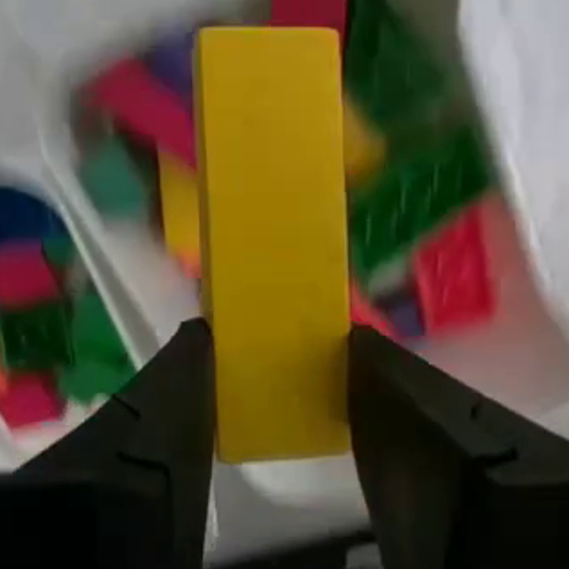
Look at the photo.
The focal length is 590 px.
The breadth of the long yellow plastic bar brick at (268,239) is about 2.4 cm.
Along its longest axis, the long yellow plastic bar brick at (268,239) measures 7.2 cm.
